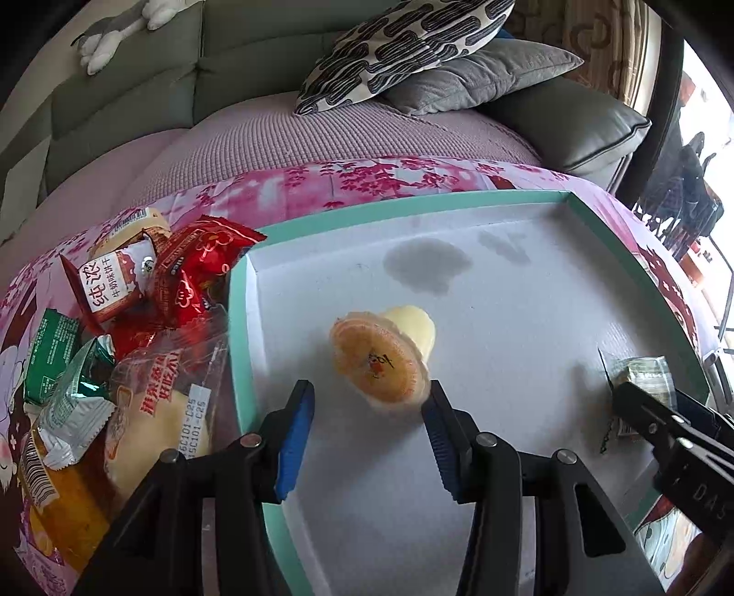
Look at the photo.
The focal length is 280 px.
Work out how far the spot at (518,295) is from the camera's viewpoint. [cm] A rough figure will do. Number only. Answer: 16
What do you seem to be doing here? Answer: I seem to be moving small packaged snacks between a pile and a tray.
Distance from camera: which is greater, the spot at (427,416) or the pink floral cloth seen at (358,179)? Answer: pink floral cloth seen at (358,179)
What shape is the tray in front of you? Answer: The tray is rectangular with a raised rim.
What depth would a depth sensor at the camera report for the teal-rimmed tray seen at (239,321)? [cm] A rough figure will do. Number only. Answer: 12
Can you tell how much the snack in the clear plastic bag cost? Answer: No, I can't tell its price.
